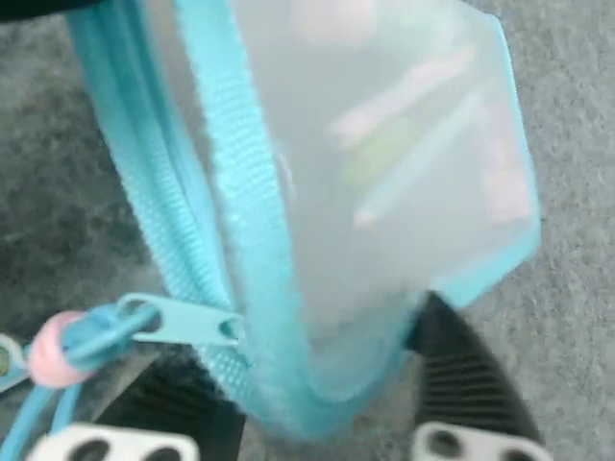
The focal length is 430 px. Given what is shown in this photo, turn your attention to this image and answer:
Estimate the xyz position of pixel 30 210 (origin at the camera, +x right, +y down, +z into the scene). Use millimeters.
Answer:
(-100, -7, 151)

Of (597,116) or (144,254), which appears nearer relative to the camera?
(144,254)

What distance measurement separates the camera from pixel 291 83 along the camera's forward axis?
186 millimetres

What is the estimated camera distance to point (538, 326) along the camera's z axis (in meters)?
0.241

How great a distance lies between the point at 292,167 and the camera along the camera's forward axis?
17.9 centimetres

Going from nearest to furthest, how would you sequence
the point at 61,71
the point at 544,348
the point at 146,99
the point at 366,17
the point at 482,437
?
the point at 482,437
the point at 146,99
the point at 61,71
the point at 366,17
the point at 544,348

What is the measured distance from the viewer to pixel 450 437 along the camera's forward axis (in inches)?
3.01

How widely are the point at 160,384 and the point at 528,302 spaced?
0.698ft

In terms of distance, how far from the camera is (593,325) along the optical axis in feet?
0.848

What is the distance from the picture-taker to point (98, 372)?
6.00 inches

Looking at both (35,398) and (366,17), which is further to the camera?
(366,17)

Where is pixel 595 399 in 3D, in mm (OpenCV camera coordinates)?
(161, 97, 250)

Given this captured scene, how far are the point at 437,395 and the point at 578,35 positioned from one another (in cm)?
30.1

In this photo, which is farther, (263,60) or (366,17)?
(366,17)

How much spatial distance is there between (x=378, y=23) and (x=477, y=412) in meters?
0.181

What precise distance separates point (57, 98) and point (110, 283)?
0.233ft

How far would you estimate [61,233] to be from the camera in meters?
0.154

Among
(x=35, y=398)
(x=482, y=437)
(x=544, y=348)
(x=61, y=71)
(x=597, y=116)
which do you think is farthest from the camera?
(x=597, y=116)

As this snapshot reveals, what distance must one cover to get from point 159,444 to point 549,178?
0.261m

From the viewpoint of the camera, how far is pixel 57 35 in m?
0.162

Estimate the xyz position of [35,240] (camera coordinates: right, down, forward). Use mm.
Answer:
(-98, 3, 151)

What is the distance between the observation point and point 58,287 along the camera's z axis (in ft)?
0.497

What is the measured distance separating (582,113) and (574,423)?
191mm
